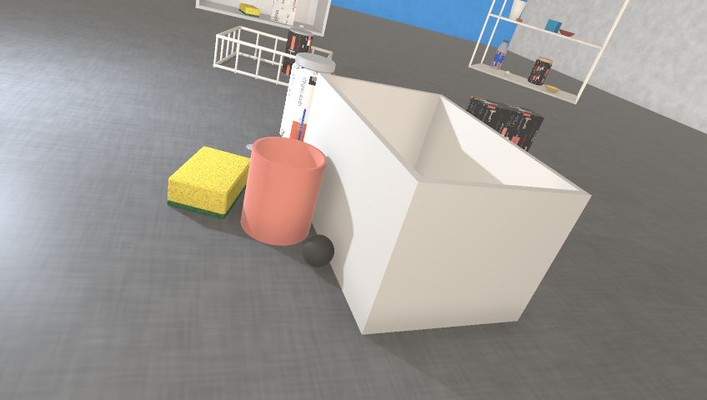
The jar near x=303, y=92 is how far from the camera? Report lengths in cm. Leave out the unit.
73.2

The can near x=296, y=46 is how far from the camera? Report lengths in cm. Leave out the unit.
114.3

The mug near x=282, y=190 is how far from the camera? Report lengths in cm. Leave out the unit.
47.1

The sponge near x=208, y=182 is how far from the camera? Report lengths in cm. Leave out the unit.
51.5

